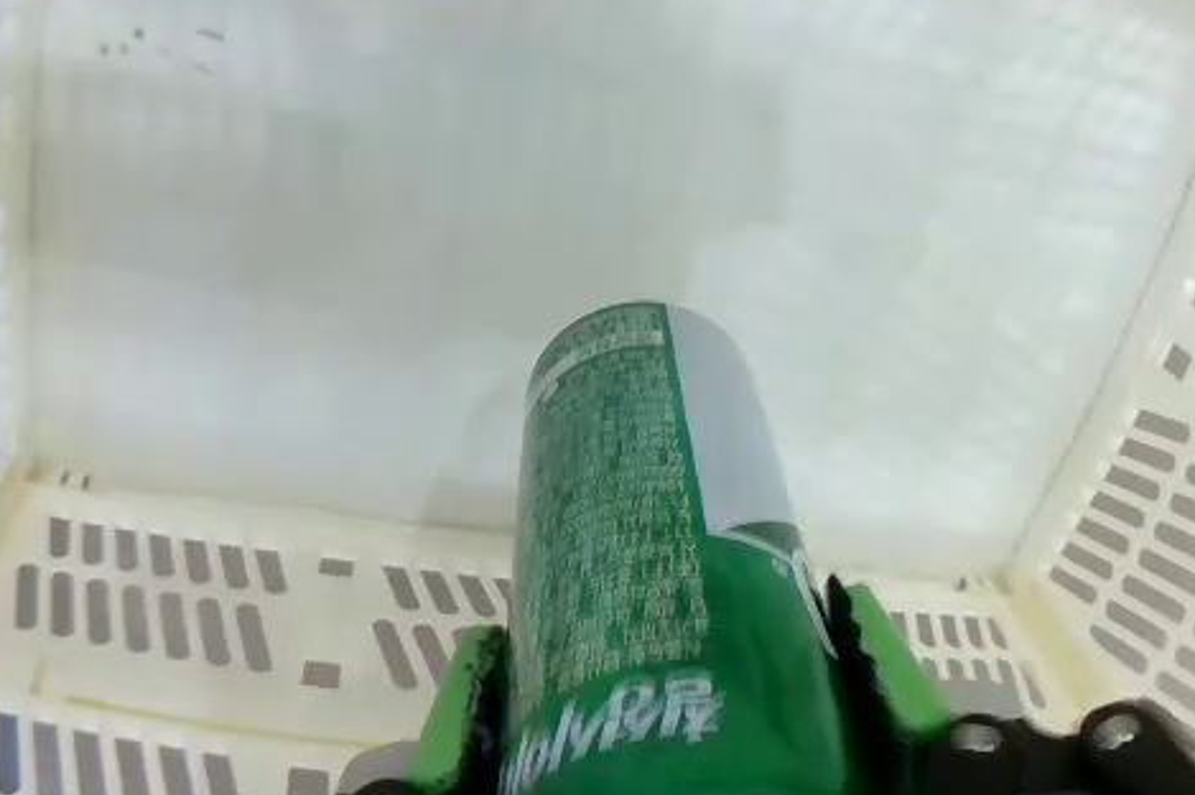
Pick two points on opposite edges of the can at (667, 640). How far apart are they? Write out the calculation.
Actual size ~ 4.6 cm
Edges: (513, 640), (826, 640)
Apparent size = 826 - 513 = 313 px
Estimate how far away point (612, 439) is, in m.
0.160
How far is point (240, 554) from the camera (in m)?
0.258
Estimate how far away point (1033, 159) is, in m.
0.263
